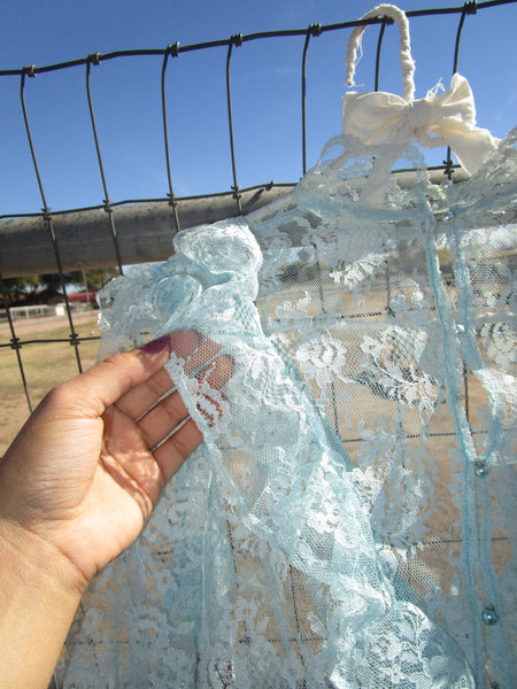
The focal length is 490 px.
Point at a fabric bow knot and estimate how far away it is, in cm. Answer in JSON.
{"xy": [422, 122], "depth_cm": 32.6}
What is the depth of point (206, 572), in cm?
33.4
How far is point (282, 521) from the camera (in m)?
0.29
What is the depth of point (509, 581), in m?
0.32
